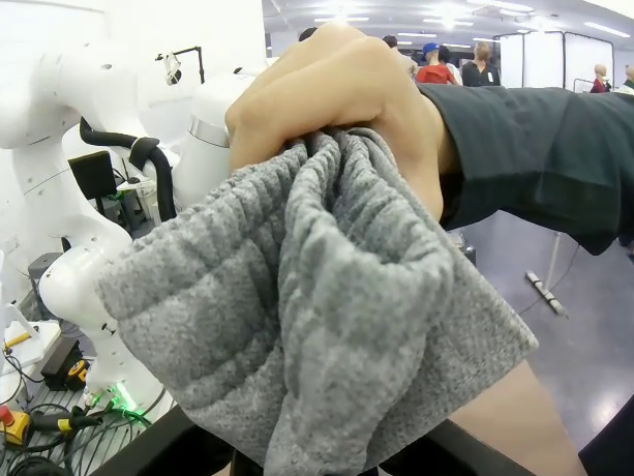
Tell me how far into the scene the point at <620, 343> sits, measured from the camera. Give it in m. Answer in a sentence.
Answer:
In this image, the depth of the point at <620, 343> is roughly 1.61 meters.
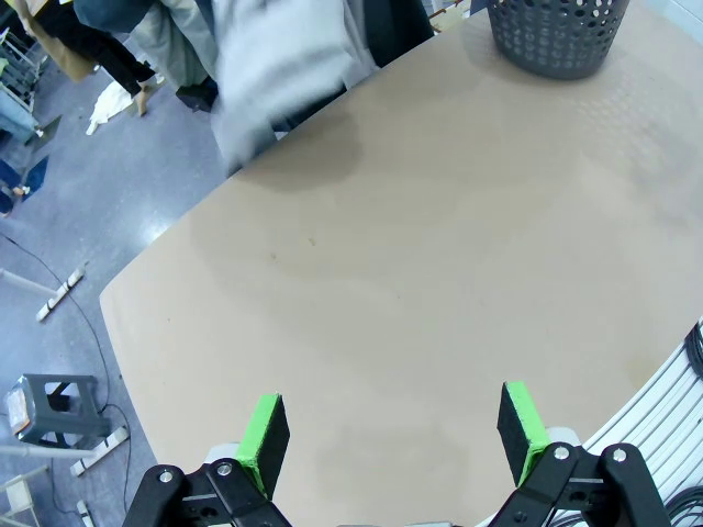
Tell me how far into the scene the point at <288, 295> sits, measured from the camera. Give it in m. Answer in a sentence.
Answer:
In this image, the depth of the point at <288, 295> is roughly 0.50 meters.
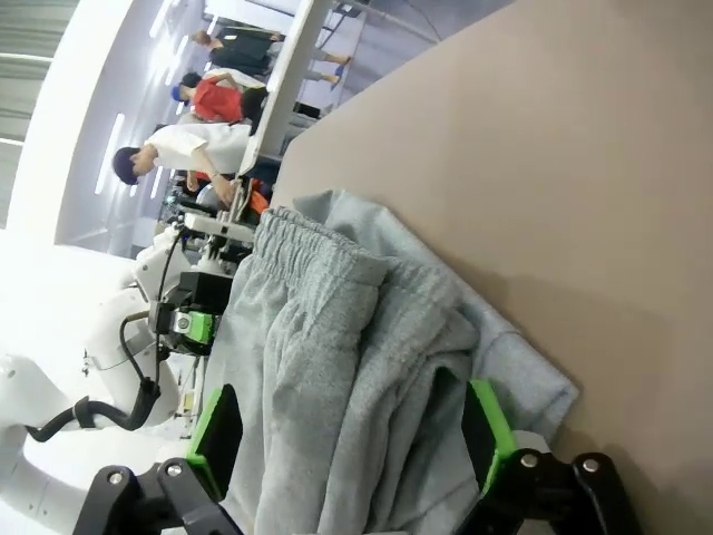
Tell me how far into the scene the training pants located at <324, 323> sits, measured from the camera. Give it in m. Answer in a sentence.
Answer:
In this image, the depth of the training pants located at <324, 323> is roughly 0.16 meters.
